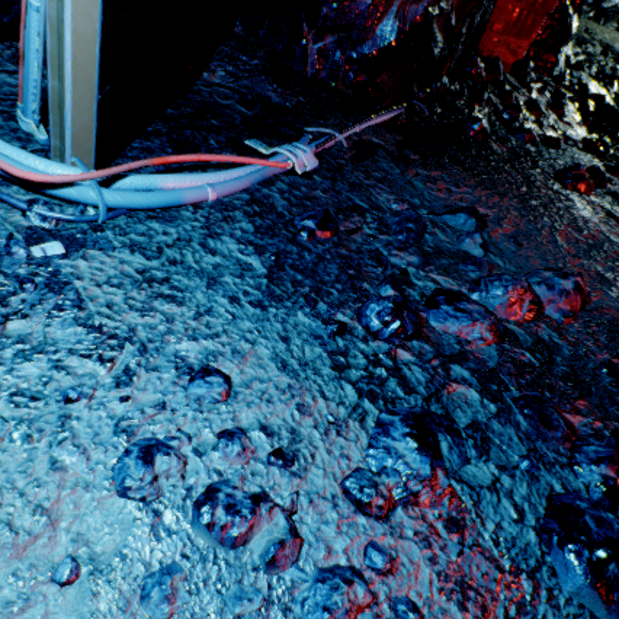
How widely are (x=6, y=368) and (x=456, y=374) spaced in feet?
4.96

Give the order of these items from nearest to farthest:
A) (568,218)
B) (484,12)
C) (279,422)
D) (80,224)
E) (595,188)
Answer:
(279,422)
(80,224)
(568,218)
(595,188)
(484,12)

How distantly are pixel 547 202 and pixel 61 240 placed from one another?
10.2 ft

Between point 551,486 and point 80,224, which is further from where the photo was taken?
point 80,224

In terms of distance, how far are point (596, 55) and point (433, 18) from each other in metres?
7.91

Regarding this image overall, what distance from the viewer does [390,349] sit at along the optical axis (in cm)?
178

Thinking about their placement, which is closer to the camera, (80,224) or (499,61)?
(80,224)

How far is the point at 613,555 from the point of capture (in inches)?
53.6

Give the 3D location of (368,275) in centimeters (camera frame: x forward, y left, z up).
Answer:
(209, -25, 15)

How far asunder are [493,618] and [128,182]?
193 cm

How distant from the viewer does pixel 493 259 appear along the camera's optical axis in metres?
2.54

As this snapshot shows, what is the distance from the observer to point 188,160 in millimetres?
2107

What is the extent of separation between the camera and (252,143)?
8.64 ft

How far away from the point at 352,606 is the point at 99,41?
1.86 meters

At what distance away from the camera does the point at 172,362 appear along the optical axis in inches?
56.0

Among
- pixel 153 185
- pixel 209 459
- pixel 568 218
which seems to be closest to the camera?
pixel 209 459

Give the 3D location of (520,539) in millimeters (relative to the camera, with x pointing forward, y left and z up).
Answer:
(1394, -608, -670)

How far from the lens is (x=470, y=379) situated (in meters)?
1.80

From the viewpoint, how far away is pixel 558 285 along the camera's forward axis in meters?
2.35

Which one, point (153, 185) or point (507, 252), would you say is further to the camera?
point (507, 252)

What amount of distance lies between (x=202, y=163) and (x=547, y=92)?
4838 millimetres

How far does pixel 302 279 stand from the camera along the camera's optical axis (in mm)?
1903

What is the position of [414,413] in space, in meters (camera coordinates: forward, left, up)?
(1.57, -0.34, -0.35)
